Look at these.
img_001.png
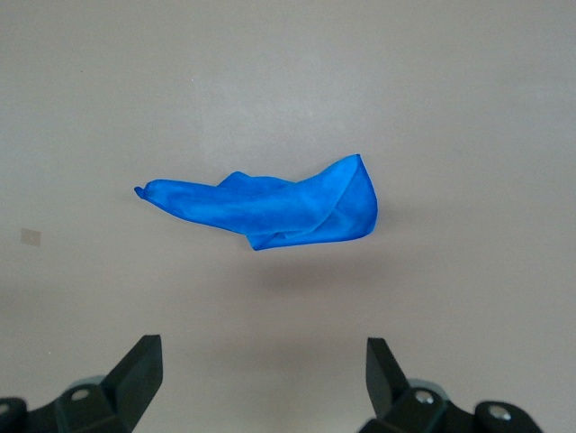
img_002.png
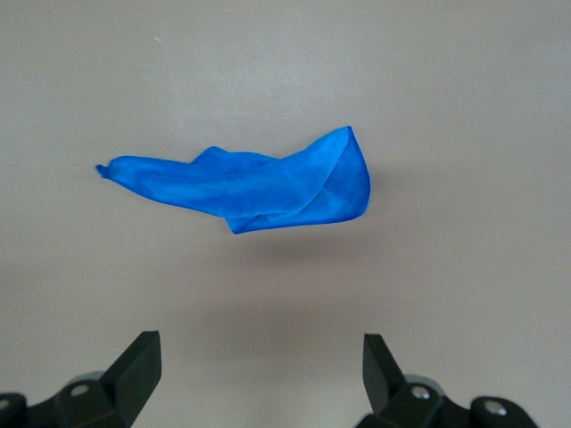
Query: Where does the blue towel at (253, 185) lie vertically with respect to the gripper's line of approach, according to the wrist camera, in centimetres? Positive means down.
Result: -6.5
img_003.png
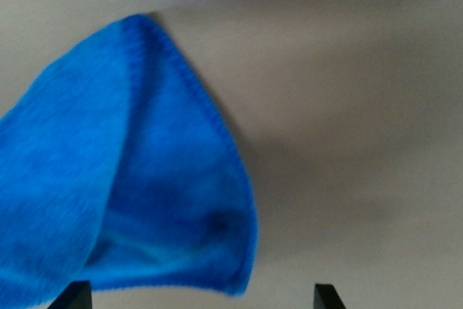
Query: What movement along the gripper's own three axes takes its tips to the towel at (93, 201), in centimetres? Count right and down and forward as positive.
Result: [-4.1, -4.4, -1.6]
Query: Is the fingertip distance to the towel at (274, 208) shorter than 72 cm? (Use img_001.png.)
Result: Yes
